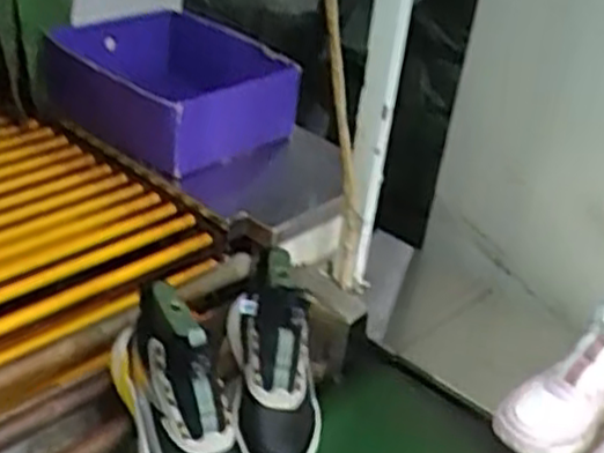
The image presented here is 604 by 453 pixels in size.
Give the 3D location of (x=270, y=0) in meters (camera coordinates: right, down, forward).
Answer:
(-0.089, -0.626, 2.453)

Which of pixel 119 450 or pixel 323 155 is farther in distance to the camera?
pixel 323 155

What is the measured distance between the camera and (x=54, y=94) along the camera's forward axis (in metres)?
1.280

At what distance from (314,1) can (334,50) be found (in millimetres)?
1267

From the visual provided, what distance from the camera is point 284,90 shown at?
120.4cm

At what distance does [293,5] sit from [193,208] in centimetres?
132.0

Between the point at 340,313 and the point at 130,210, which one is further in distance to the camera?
the point at 130,210

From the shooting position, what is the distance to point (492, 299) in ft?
3.955

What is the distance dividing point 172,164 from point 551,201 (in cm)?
61.7

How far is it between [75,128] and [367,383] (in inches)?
22.56

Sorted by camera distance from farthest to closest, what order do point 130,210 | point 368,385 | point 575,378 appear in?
point 130,210 → point 368,385 → point 575,378

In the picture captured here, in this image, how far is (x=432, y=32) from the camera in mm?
2031

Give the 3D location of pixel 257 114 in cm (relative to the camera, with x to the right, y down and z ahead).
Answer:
(-6.1, -15.1, 119.1)

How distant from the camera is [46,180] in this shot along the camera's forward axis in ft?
4.012

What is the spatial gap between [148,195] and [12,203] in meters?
0.189

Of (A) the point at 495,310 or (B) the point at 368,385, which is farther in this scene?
(A) the point at 495,310

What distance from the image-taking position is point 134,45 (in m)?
1.375

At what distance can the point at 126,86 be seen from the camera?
3.800 ft

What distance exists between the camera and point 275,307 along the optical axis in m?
0.948

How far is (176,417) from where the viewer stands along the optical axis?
0.887 meters

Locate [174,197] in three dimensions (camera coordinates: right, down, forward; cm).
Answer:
(-17.7, -4.1, 120.3)

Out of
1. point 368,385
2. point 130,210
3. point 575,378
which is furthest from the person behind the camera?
point 130,210

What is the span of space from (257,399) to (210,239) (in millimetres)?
294
